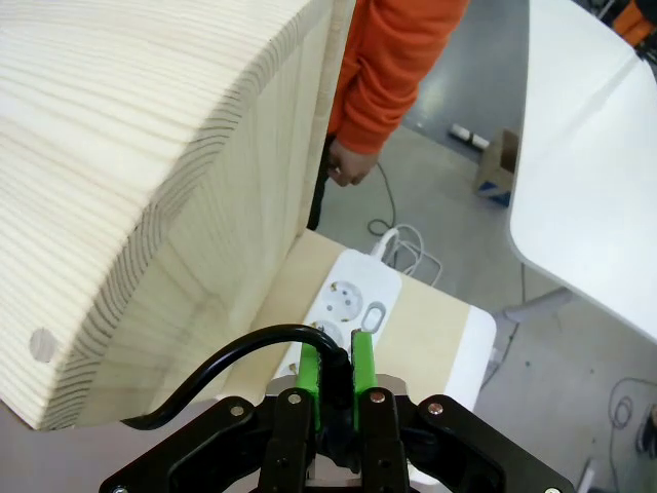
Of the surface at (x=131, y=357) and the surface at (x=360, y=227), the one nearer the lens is the surface at (x=131, y=357).
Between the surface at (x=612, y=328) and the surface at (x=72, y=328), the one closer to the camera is the surface at (x=72, y=328).
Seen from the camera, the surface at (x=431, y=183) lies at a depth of 155 cm.
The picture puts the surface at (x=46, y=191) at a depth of 8 cm.
